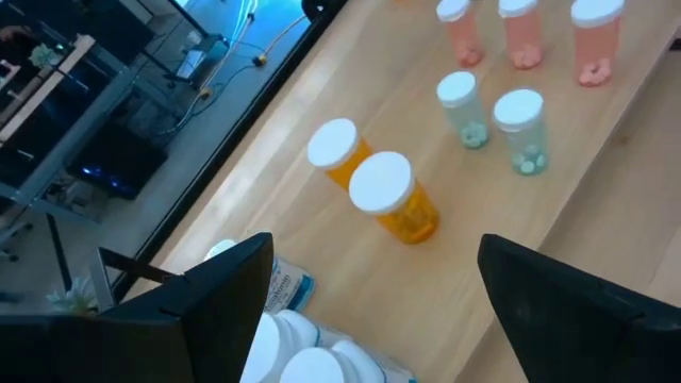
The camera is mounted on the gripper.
**Question:** If only the right half of the picture were blacked out, would the small pink bottle @ <458, 28> be mostly blacked out too?
**Answer:** yes

**Question:** If the gripper's shell got scuffed by the small pink bottle @ <458, 28>, which side, right or left in the camera's view, would the scuff least likely be on?
**Answer:** left

